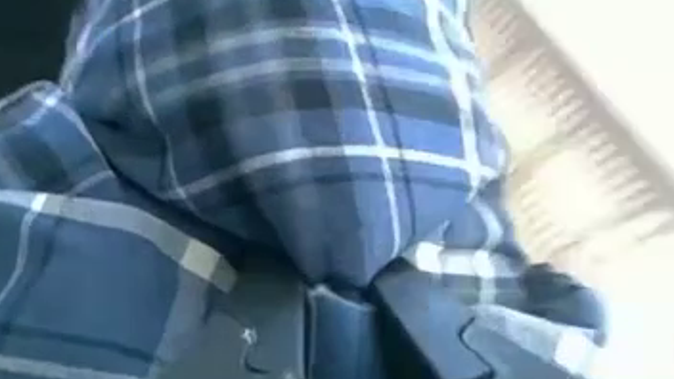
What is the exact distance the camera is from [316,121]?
9.6 cm

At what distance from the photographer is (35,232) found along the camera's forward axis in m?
0.098

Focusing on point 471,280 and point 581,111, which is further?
point 581,111

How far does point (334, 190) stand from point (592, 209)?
0.102 metres

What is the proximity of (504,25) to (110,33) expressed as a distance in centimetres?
12.0

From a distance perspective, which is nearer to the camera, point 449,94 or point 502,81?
point 449,94

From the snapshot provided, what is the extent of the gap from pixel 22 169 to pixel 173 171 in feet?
0.094

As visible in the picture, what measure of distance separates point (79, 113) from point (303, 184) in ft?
0.154

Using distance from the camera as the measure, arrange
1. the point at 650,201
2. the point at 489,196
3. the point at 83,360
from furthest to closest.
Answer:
the point at 650,201
the point at 489,196
the point at 83,360

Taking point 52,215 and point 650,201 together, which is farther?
point 650,201

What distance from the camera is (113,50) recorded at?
109 mm

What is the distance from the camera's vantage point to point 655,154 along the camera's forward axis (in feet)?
0.493

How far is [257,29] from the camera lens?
0.101 meters

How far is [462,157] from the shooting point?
107mm

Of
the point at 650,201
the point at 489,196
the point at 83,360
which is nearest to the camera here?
the point at 83,360

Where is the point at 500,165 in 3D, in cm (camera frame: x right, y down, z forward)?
(2.9, -0.4, 11.4)

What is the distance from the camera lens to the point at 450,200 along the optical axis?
0.338 ft

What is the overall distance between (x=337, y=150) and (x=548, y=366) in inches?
1.71

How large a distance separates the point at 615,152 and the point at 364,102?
8.9 centimetres

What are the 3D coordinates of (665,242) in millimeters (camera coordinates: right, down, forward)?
(78, 12, 154)

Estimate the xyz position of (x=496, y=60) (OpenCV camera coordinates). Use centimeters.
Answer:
(4.8, -4.0, 19.1)

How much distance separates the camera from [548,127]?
17.8 centimetres

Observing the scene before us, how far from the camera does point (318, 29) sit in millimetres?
102
